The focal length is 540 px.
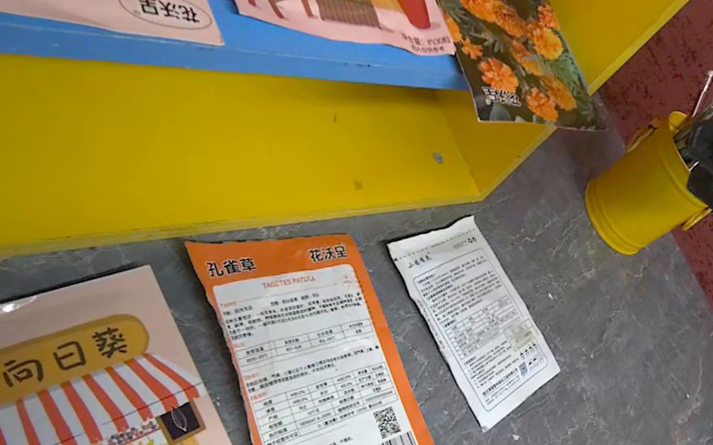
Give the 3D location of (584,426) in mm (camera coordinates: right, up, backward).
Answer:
(188, -159, -411)

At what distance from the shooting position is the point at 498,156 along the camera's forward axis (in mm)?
455

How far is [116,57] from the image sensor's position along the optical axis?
0.753ft

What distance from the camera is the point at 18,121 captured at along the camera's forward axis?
341mm

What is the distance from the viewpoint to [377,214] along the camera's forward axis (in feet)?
1.41

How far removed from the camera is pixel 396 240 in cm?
42.5

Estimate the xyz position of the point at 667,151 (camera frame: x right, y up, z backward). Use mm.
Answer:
(290, 65, -473)

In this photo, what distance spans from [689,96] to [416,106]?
1.330 feet

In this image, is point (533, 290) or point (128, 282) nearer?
point (128, 282)

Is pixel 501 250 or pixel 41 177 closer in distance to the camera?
pixel 41 177

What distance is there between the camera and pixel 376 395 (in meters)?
0.35

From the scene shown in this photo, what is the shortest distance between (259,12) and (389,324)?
203 mm

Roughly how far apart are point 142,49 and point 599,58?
281 millimetres

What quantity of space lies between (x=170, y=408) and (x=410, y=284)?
17.3 cm

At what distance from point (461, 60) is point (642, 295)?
1.212ft

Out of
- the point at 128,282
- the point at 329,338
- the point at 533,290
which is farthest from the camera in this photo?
the point at 533,290

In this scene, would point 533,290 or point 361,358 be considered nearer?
point 361,358

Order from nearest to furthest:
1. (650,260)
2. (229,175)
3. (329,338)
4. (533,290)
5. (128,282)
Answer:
(128,282)
(329,338)
(229,175)
(533,290)
(650,260)

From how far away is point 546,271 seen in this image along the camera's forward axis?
19.03 inches

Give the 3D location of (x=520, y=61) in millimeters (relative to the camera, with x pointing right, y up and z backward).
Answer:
(102, 91, -336)

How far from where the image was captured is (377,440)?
0.33m

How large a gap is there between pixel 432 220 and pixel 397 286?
74 millimetres

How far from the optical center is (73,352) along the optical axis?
29.9 cm
